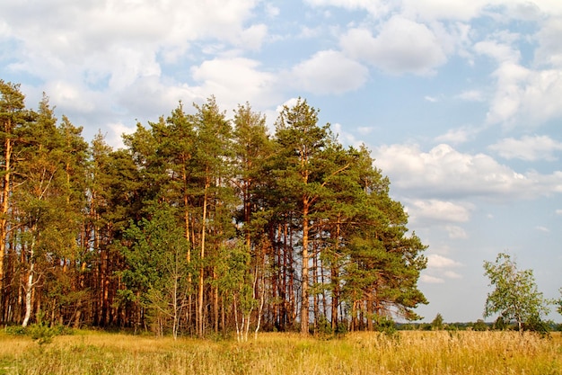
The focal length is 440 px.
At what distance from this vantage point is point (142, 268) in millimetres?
27297

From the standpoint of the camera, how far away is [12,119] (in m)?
28.9

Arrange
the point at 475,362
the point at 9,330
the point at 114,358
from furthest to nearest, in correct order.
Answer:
the point at 9,330, the point at 114,358, the point at 475,362

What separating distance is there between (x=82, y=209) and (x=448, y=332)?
31.1 m

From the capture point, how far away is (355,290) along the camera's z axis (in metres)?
26.6

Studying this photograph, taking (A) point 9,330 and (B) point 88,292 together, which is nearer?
(A) point 9,330

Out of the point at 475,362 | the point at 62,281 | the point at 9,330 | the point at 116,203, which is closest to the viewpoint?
the point at 475,362

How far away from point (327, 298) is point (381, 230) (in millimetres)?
6271

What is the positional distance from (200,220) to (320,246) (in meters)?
8.70

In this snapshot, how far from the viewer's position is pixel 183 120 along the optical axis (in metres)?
32.5

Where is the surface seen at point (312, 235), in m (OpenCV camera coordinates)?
(2.26, 3.37, 31.00)

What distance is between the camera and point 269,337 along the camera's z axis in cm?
2480

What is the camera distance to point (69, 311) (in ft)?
125

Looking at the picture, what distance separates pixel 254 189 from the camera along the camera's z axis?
110ft

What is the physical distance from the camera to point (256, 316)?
35.1 meters

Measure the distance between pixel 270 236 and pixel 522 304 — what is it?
21017 millimetres

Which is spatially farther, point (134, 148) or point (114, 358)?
point (134, 148)

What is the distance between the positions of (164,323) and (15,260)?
40.9 ft

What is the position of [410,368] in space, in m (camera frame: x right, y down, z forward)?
(2.58, 3.60, 8.71)

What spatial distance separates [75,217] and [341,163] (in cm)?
1838

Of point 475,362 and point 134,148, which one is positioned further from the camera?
point 134,148

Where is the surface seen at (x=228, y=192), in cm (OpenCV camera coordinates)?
(-361, 37, 3005)

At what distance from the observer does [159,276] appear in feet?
87.3
